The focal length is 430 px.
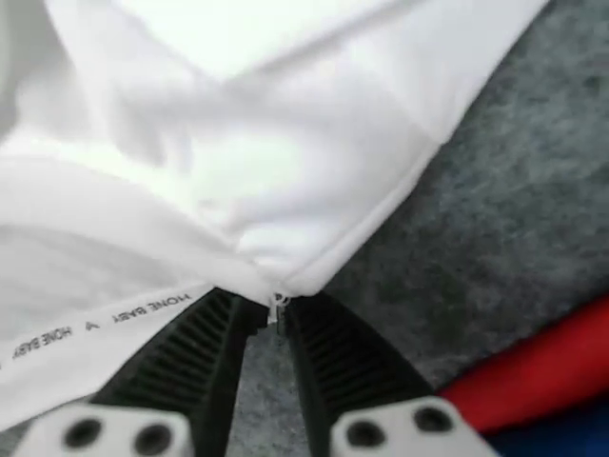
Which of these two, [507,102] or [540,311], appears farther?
[540,311]

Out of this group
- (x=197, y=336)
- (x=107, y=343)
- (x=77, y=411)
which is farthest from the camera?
(x=107, y=343)

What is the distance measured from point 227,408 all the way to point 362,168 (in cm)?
6.1

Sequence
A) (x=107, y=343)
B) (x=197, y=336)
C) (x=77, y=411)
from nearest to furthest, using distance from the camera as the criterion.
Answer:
(x=77, y=411), (x=197, y=336), (x=107, y=343)

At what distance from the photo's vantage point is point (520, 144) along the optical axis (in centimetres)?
8.6

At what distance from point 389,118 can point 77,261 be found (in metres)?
0.091

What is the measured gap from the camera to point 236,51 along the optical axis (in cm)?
8.5

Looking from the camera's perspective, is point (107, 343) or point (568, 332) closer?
point (568, 332)

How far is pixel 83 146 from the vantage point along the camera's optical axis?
0.104 meters

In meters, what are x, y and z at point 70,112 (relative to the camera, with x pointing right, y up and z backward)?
(-0.053, 0.025, -0.100)

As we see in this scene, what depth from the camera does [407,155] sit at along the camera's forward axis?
0.090m

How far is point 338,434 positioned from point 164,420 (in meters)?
0.030

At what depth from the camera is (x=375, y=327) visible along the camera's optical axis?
0.120 metres

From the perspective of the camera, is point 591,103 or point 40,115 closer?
point 591,103

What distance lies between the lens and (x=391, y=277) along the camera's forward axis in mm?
109

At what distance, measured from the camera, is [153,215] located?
0.355 ft

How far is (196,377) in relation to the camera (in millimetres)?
89

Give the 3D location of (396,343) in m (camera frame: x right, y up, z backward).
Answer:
(0.028, -0.034, -0.123)

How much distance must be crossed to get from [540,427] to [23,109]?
0.143 metres

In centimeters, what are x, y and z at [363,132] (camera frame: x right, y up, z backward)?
(1.3, 1.9, -8.9)

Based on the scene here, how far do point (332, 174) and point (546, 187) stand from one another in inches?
1.75

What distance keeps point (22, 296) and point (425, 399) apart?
0.117 m

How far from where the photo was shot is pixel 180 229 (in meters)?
0.108
